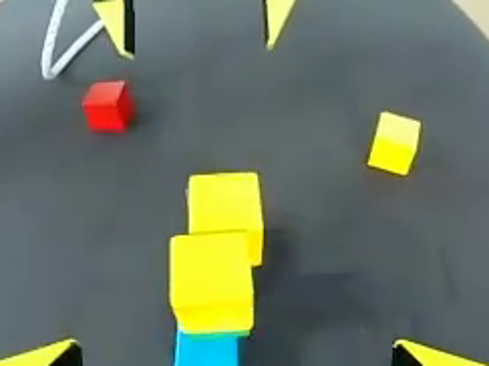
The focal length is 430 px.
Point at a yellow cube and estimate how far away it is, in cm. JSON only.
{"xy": [224, 202], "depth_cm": 17.4}
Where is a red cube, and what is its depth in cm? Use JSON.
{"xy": [107, 103], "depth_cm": 31.5}
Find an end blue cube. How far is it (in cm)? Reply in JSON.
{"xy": [206, 358], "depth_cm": 19.2}
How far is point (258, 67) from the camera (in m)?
0.39
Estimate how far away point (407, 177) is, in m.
0.30
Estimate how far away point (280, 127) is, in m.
0.33
